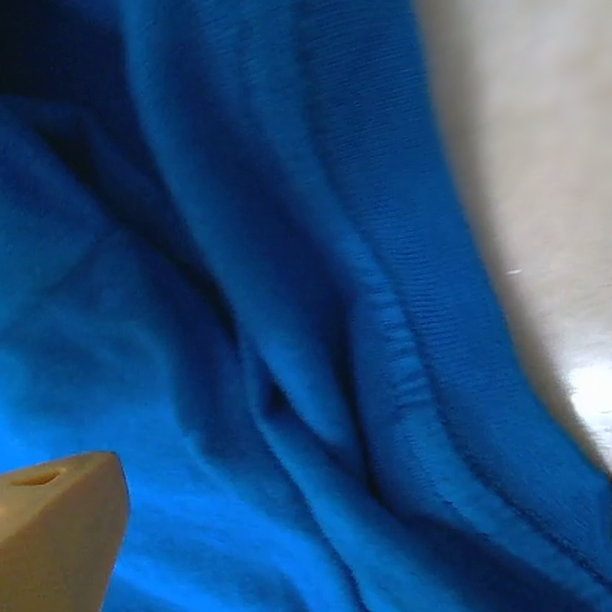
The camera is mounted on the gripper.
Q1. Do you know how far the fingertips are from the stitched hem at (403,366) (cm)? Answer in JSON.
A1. {"result_cm": 2.0}

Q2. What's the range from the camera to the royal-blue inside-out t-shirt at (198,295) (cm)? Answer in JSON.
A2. {"result_cm": 10.8}

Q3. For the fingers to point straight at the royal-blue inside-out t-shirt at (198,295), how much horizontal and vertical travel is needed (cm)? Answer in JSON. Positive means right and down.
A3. {"right_cm": -3.3, "down_cm": -2.0}

